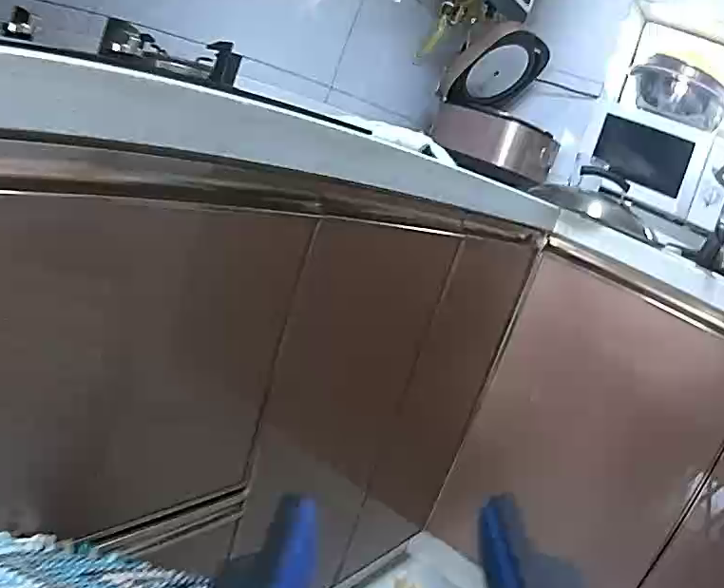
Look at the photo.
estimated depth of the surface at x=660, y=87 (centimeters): 133.7
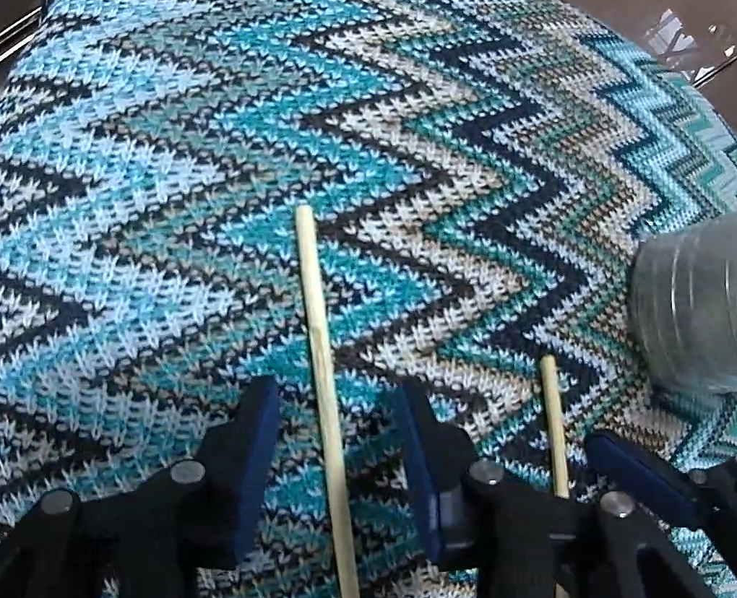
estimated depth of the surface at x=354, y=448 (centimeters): 12.6
